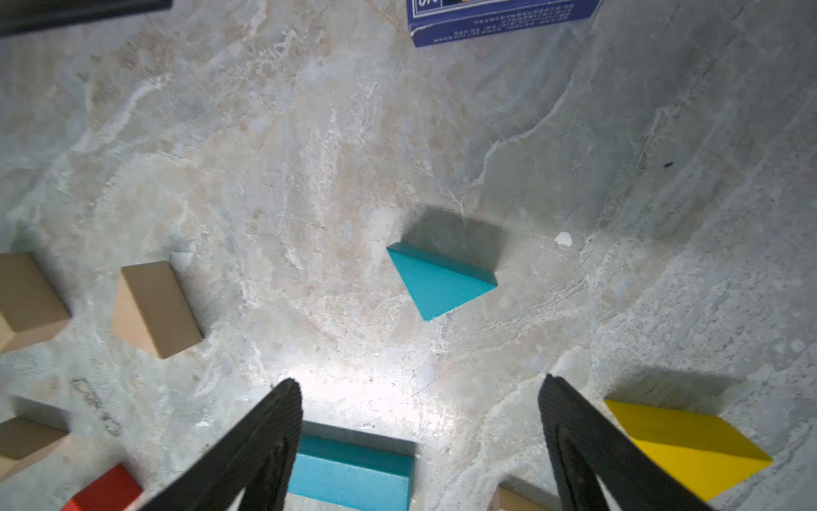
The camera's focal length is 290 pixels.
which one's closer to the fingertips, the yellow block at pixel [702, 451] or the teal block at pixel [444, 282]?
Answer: teal block
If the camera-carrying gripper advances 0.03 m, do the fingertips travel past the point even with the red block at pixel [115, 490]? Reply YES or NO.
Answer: NO
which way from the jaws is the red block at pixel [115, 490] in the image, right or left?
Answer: left
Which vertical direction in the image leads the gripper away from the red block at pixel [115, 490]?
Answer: up
